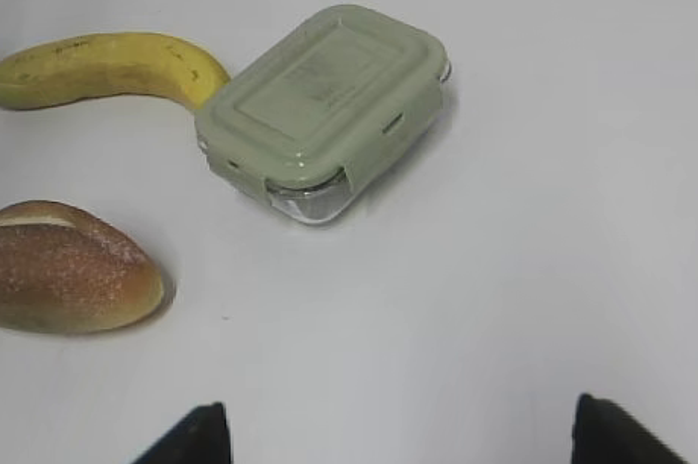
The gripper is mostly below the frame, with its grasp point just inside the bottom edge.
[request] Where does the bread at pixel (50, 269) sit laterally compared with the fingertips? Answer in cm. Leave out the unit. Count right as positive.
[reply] -16.6
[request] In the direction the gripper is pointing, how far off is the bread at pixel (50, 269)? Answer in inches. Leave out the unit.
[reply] 9.6
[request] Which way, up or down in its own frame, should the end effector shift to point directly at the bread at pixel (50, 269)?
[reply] down
